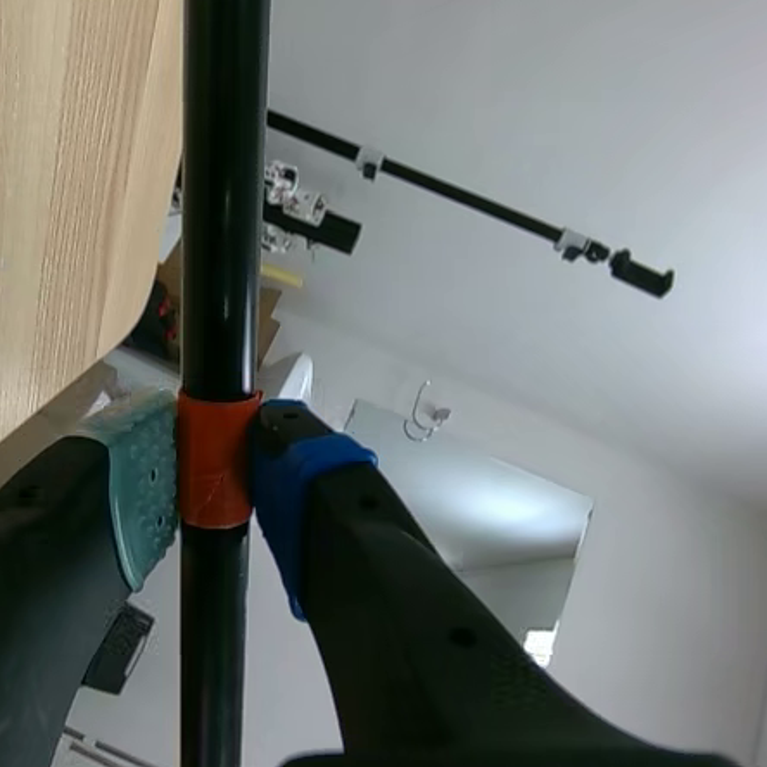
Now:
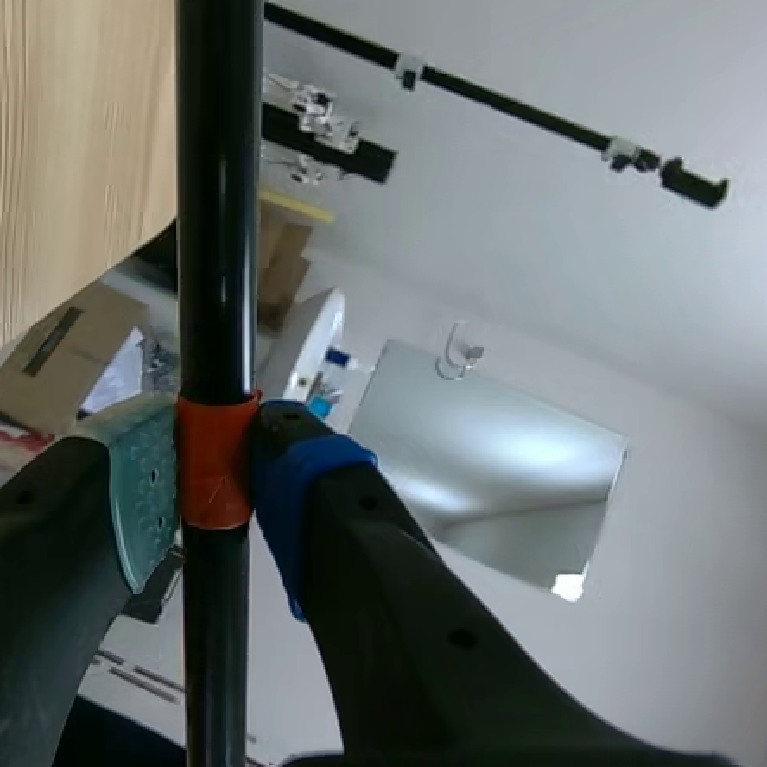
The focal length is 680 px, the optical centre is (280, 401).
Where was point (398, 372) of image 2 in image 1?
[366, 432]
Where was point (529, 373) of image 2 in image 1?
[495, 434]
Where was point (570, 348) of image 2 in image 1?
[535, 408]
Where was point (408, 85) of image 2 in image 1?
[369, 175]
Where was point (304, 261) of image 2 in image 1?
[274, 322]
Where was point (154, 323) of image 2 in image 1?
[122, 383]
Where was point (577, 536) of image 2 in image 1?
[547, 592]
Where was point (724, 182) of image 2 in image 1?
[670, 273]
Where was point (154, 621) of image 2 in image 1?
[118, 691]
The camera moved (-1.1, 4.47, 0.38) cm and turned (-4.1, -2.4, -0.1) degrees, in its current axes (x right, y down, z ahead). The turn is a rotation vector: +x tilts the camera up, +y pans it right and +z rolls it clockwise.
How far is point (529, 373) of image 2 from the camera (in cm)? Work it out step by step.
Same point in image 1: (495, 434)
Lens distortion: small
Without the rotation = (495, 434) rotated by (4.1, 2.4, 0.1) degrees = (527, 386)
Disparity in y = 386 - 373 = 13 px
Pixels from centre = 386 - 401 = -15 px
Depth = (focal length · move down - pixels from centre · move ahead) / disparity = (680 · 4.47 - (-15) · 0.38) / 13 = (3039.6 - (-5.7)) / 13 = 3045.3 / 13 = 234.3 cm
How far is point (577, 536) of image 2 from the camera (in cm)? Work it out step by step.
Same point in image 1: (547, 592)
Lens distortion: small
Without the rotation = (547, 592) rotated by (4.1, 2.4, 0.1) degrees = (575, 544)
Disparity in y = 544 - 536 = 8 px, too small to triangulate
Estimated depth ≈ 226.9 cm
